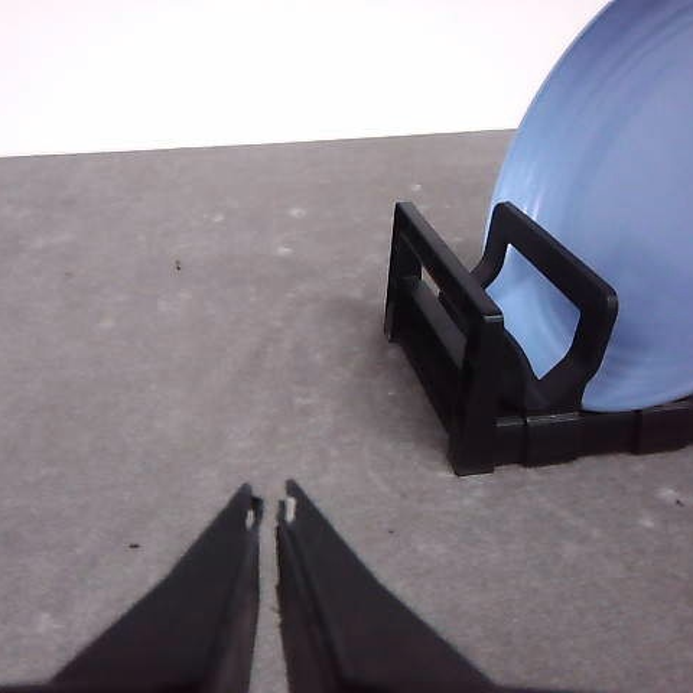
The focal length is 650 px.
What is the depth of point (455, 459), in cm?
28.5
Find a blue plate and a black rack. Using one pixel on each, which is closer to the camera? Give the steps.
Blue plate: pixel (607, 165), depth ≈ 33.2 cm
Black rack: pixel (504, 415), depth ≈ 28.4 cm
Depths: 28.4 < 33.2
Answer: black rack
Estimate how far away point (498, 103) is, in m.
0.70
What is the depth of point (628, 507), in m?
0.27
